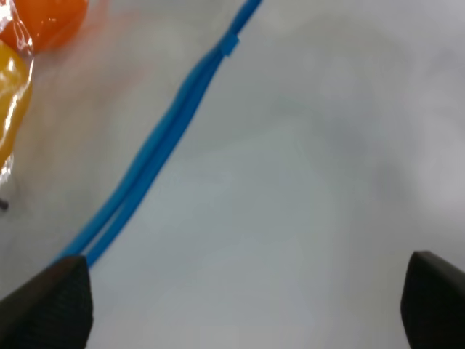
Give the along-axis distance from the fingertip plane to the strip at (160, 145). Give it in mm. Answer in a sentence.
Projected onto the approach axis, the distance from the fingertips to the strip at (160, 145) comes to 179 mm.
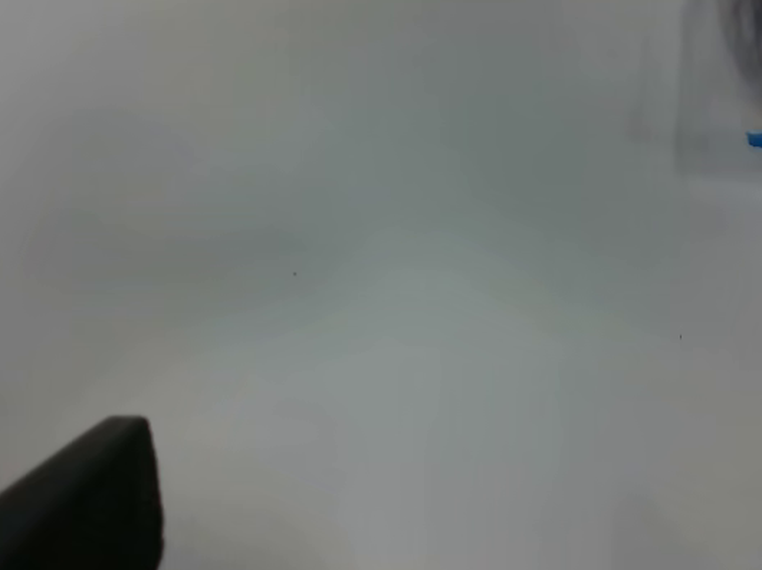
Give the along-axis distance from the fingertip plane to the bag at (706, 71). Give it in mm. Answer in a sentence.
Projected onto the approach axis, the distance from the fingertips to the bag at (706, 71) comes to 406 mm.
